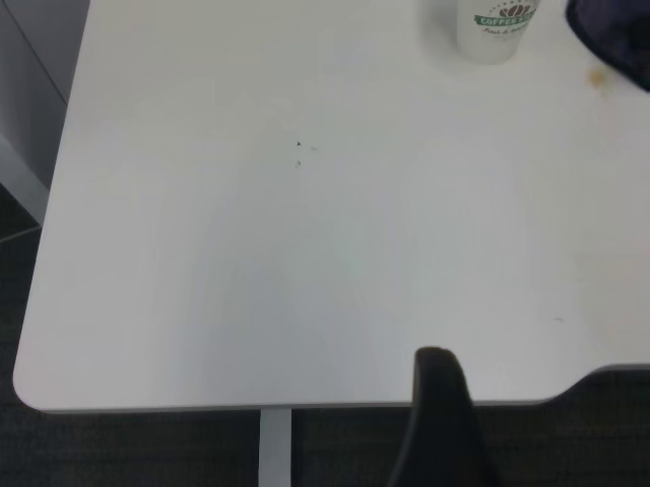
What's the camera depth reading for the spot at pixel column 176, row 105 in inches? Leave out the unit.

23

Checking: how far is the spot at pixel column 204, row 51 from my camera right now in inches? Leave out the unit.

24

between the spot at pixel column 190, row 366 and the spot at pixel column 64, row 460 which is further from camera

spot at pixel column 64, row 460

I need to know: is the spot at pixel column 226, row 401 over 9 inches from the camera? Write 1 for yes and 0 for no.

1

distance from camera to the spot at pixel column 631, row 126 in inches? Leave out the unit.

22

